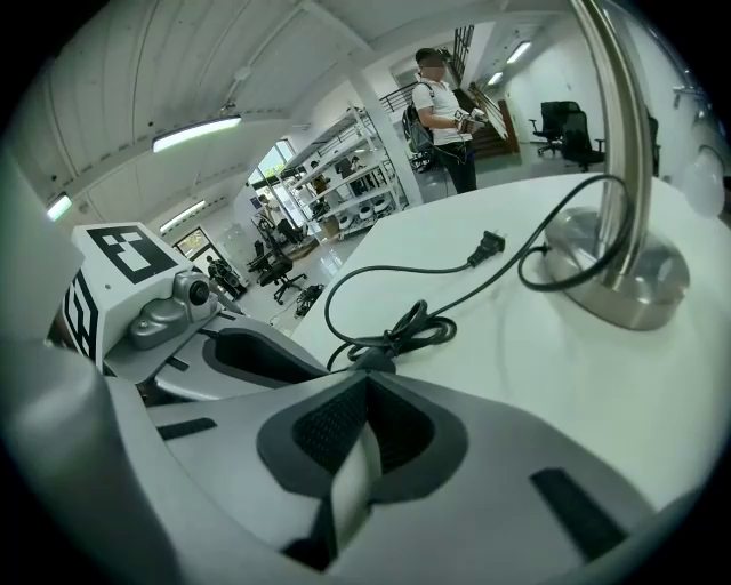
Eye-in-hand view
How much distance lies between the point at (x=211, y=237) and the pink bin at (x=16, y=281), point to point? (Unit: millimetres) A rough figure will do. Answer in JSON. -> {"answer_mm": null}
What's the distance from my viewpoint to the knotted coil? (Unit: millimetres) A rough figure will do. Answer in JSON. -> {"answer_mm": 125}
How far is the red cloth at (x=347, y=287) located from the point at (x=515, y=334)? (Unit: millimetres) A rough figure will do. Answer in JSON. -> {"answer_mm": null}
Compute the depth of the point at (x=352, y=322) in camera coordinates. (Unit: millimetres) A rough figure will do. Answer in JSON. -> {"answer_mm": 195}
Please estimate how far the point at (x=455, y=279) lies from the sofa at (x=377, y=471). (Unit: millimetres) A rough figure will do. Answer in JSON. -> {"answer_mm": null}
